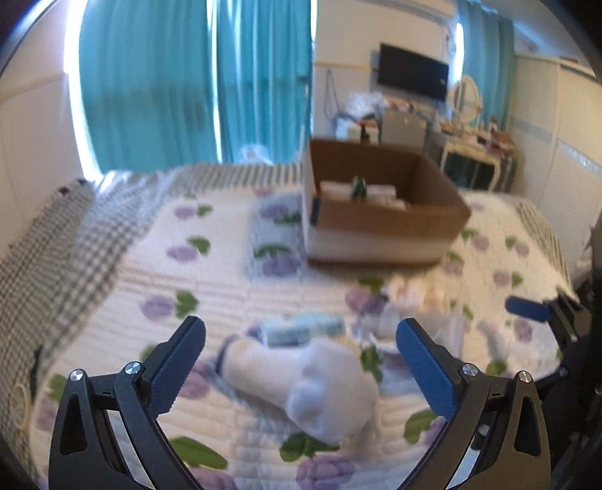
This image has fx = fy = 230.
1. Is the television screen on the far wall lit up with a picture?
No, it's dark
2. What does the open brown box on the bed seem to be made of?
Cardboard
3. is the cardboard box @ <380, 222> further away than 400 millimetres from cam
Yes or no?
No
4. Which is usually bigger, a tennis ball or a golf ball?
A tennis ball is usually bigger than a golf ball.
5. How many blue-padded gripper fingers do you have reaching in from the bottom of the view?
Two
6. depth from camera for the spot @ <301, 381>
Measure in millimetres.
147 millimetres
